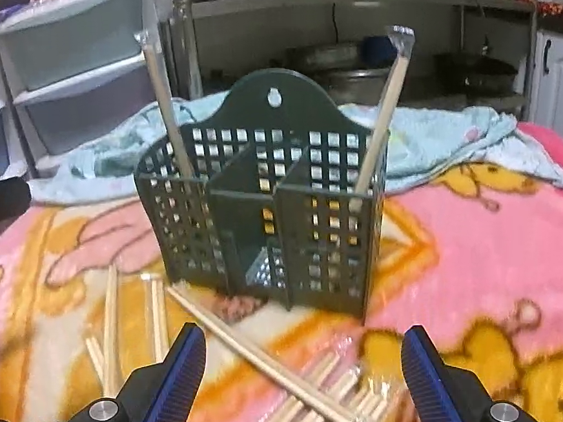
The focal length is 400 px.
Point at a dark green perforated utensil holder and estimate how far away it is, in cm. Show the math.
Position in the image: (233, 231)
Opposite edges: (239, 295), (286, 70)
Size in the image = √((286 − 239)² + (295 − 70)²) = 230 px
Physical size ≈ 17.7 cm
Distance = focal length × physical size ÷ size in the image = 400 × 17.7 ÷ 230 = 30.8 cm
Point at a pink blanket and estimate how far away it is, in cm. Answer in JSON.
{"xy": [538, 290], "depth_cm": 28.9}
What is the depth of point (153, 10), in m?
0.694
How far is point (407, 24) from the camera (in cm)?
128.8
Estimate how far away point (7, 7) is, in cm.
56.5
